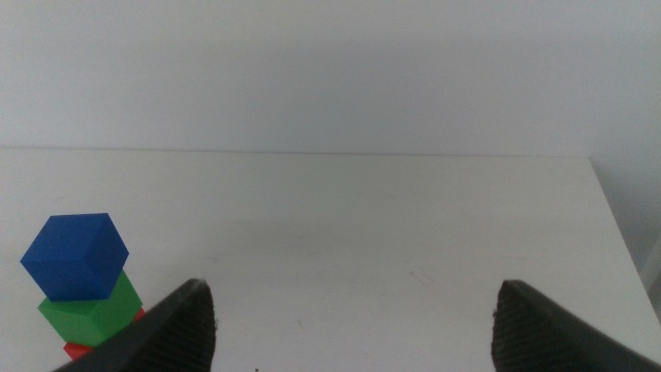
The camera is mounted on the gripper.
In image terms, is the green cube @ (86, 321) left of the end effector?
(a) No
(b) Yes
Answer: (b)
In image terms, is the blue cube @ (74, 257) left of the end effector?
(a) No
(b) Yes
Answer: (b)
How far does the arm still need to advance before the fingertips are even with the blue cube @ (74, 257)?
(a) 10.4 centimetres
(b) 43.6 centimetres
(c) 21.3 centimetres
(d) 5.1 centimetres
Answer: (c)
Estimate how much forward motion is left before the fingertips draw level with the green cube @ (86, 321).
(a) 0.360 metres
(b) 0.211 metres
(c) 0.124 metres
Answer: (b)
